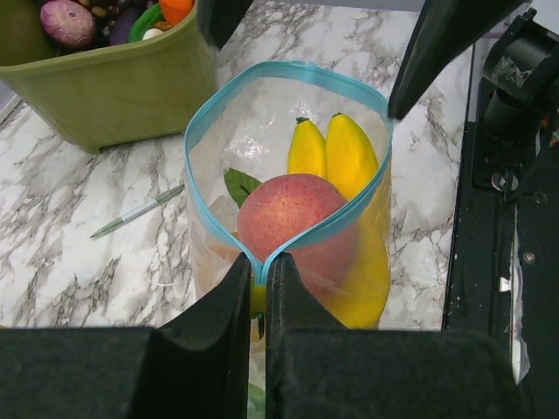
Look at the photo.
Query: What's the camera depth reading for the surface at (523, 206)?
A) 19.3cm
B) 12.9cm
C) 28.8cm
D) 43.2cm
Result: D
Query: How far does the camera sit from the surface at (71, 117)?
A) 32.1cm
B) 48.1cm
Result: B
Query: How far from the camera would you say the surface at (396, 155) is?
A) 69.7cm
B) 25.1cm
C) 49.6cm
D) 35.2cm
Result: C
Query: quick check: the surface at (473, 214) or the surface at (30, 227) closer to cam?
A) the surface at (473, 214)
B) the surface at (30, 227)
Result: A
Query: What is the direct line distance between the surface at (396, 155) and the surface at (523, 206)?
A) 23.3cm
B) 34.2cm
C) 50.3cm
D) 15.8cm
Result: D
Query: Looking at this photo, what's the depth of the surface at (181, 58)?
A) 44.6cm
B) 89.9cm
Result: A
